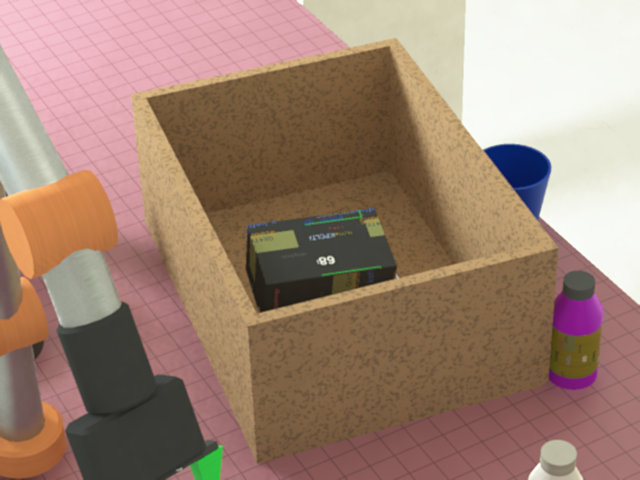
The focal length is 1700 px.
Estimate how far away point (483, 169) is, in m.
1.664
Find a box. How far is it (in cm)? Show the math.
Location: (316, 257)
Opposite edges: (246, 271), (385, 236)
Span in the image = sqrt((385 - 246)**2 + (271 - 236)**2) = 143 px
Physical span ~ 14.0 cm
Distance = focal length * physical span / span in the image = 1700 * 14.0 / 143 = 166.4 cm
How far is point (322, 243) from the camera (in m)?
1.626
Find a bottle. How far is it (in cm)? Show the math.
Location: (576, 333)
Opposite edges: (552, 328), (601, 332)
Span in the image = sqrt((601 - 552)**2 + (332 - 328)**2) = 49 px
Physical span ~ 4.7 cm
Distance = focal length * physical span / span in the image = 1700 * 4.7 / 49 = 163.1 cm
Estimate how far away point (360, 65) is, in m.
1.852
